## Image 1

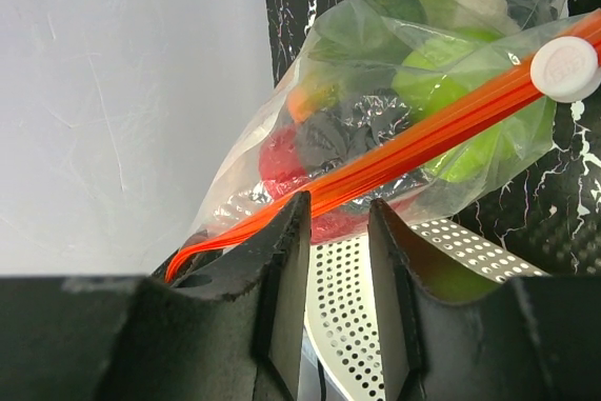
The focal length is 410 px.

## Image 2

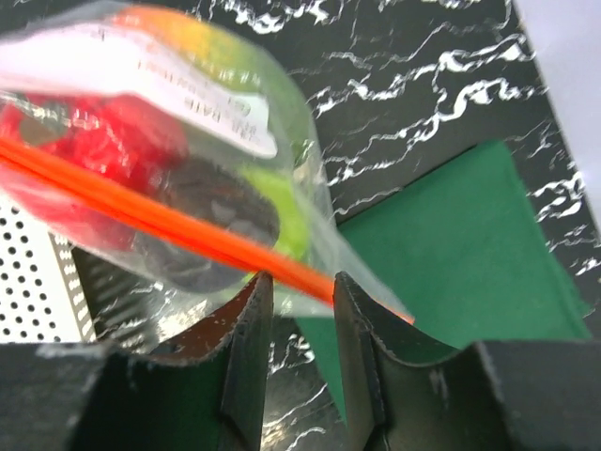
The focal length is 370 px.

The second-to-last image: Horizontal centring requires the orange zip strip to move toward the left.
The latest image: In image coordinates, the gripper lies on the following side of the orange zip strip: right.
